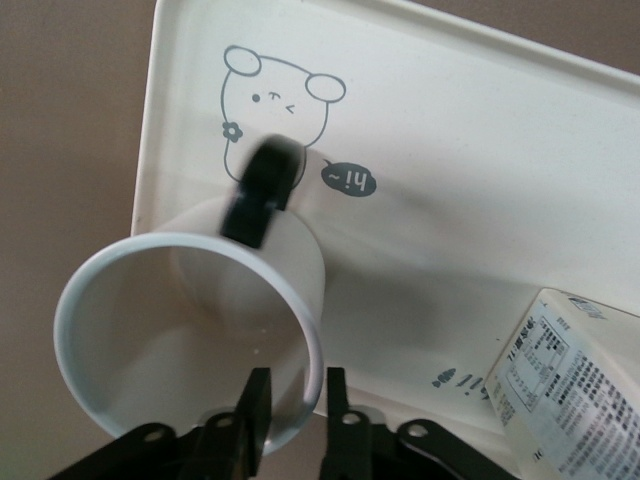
Query: need to line up on the tray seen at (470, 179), how much each way
Result: Right: 3.3 inches; up: 3.6 inches
Query: Please report the distance between the fingertips and the cup.
Result: 3.4 inches
Query: Approach-axis distance from fingertips to the tray, please.
Result: 1.4 inches
